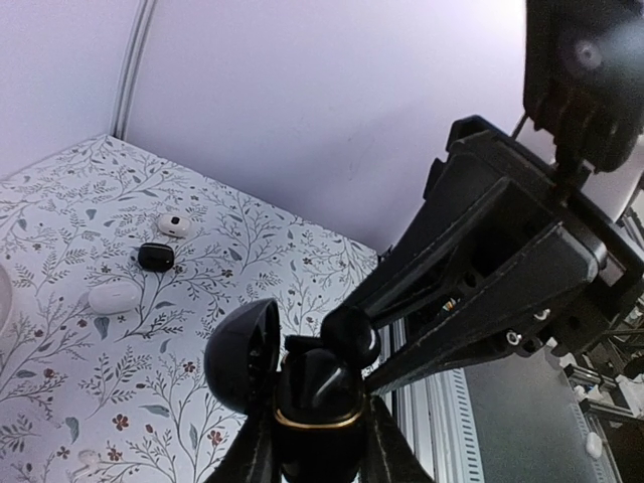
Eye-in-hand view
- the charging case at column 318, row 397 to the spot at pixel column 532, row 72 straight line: 9.8 cm
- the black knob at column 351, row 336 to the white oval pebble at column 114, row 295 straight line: 36.3 cm
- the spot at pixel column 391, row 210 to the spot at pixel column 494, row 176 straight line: 66.4 cm
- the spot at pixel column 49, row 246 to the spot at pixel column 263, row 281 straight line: 33.0 cm
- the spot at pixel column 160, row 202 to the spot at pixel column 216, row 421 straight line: 40.8 cm
